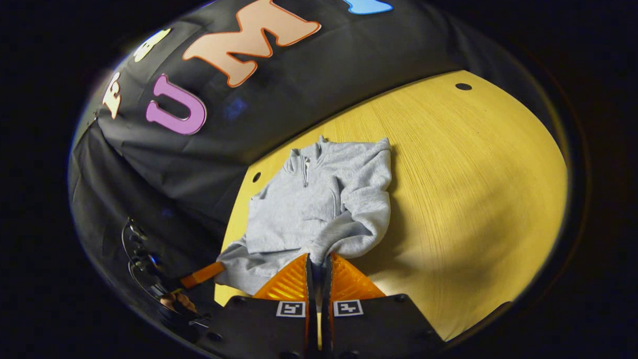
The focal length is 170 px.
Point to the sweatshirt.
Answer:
(308, 202)

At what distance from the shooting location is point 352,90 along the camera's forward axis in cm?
46.9

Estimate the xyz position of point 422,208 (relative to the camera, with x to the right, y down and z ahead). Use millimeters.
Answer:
(176, 55, 240)

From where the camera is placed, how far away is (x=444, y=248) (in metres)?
0.178

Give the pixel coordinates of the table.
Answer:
[464, 176]

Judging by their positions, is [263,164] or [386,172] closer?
[386,172]

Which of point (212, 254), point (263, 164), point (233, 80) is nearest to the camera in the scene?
point (233, 80)

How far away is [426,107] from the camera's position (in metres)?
0.359

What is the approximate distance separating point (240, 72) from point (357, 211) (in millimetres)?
561

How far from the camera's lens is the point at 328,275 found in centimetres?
10.3

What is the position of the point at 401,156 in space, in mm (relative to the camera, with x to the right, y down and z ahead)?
(178, -57, 330)

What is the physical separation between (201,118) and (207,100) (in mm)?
94

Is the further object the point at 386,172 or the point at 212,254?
the point at 212,254

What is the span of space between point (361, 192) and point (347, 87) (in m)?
0.412

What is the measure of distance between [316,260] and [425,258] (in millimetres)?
182

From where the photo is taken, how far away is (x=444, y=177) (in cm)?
24.2

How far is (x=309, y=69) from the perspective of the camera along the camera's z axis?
408 millimetres

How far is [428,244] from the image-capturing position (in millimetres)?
199

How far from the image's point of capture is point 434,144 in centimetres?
29.2
